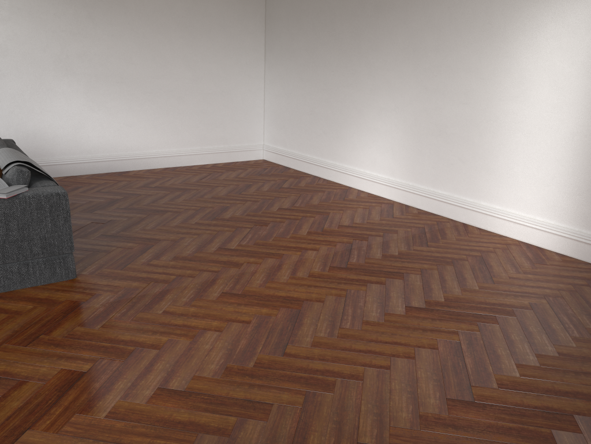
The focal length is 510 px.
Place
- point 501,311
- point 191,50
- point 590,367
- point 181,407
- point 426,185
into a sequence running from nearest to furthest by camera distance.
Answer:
point 181,407 → point 590,367 → point 501,311 → point 426,185 → point 191,50

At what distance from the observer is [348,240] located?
15.3ft

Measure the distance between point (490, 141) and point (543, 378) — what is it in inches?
113

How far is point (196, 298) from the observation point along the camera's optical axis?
342 centimetres

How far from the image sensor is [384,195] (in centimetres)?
623

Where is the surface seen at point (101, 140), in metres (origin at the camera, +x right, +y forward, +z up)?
(-2.61, 6.91, 1.25)

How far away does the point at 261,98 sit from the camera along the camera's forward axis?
26.6 feet

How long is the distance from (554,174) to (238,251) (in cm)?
283

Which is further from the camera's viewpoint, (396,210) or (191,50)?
(191,50)

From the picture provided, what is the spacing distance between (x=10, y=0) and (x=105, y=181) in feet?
7.51

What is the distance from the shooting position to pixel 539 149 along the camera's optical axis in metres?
4.55

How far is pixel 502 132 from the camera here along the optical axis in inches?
190

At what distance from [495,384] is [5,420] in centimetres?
231

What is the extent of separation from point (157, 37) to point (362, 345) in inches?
223

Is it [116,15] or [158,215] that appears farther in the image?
[116,15]

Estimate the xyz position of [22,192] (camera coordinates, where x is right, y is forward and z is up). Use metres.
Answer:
(-1.79, 3.35, 0.26)

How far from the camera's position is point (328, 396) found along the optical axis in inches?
97.0

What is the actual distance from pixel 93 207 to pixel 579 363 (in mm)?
4620

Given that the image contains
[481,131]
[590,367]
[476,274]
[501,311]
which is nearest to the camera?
[590,367]

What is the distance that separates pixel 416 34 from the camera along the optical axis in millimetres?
5471

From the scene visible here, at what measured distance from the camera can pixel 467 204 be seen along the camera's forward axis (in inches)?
206

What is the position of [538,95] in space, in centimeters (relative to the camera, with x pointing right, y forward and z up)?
(213, 448, 121)

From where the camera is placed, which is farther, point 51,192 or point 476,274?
point 476,274
